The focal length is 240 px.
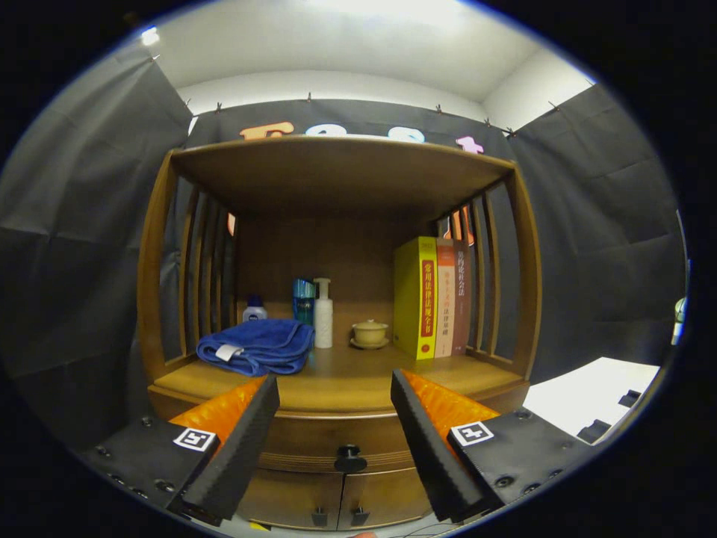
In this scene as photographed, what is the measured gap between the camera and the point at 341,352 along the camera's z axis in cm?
52.7

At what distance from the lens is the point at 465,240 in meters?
0.50

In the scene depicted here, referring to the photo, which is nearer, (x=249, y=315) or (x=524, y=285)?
(x=524, y=285)

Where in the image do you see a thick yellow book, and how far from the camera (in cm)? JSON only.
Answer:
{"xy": [415, 297], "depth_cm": 49.9}

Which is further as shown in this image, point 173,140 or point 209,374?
point 173,140

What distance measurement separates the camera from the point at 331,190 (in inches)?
19.24

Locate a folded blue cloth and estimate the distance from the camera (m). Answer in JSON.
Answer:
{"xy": [258, 346], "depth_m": 0.361}

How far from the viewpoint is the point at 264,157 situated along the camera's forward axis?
335 millimetres

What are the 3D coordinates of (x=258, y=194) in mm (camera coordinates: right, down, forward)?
(-214, -190, 482)

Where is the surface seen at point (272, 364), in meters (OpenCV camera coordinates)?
(-0.134, 0.175, 0.346)

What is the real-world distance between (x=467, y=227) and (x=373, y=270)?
276 mm

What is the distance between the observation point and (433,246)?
0.49 meters

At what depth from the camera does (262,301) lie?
61.3cm

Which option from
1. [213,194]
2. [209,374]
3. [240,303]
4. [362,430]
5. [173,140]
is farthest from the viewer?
[173,140]

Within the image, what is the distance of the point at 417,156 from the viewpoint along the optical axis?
34.5 centimetres

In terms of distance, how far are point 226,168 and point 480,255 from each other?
20.67 inches

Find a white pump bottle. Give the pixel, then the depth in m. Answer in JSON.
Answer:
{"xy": [323, 314], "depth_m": 0.572}

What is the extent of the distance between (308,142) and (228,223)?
14.52 inches

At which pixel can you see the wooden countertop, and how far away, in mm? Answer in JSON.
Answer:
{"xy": [342, 377], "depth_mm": 364}

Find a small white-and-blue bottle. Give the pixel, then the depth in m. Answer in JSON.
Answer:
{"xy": [254, 308], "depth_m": 0.568}

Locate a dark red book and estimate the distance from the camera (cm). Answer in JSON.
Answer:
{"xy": [461, 295], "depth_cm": 48.3}

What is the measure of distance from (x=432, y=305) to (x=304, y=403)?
0.33 meters

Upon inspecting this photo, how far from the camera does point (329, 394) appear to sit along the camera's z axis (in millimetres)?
293
